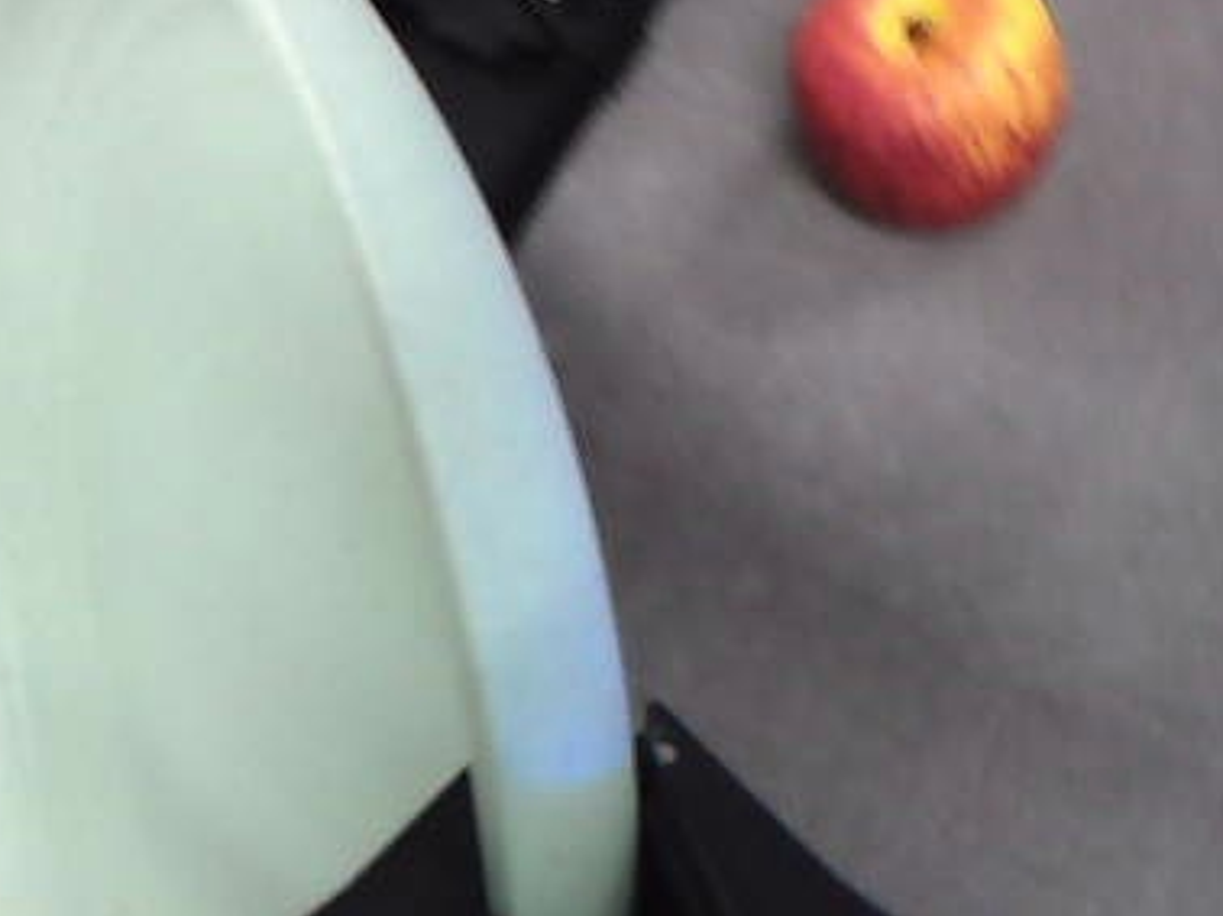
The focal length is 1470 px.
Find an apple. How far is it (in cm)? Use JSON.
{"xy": [933, 98], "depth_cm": 38.4}
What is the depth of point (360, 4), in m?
0.12
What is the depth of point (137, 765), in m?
0.22
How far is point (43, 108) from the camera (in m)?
0.20
